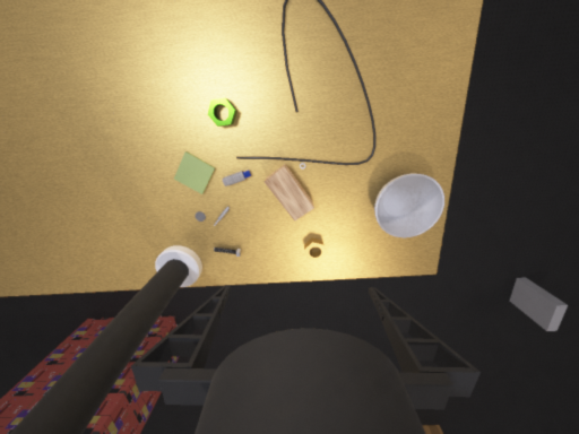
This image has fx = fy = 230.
lateral gap from the fingertips to the surface at (x=155, y=55) = left: 216 mm
required lateral move for the block near (x=288, y=192) = left
the block near (x=288, y=192) forward separation from the fingertips along the gripper's pointing direction = 244 mm
offset to the plug near (x=235, y=178), gripper frame = left: 105 mm; up: 28 mm; forward: 270 mm
Cam-frame end effector up/down to face the nut near (x=215, y=109) = up
fingers to the nut near (x=215, y=109) forward along the tool axis = 270 mm
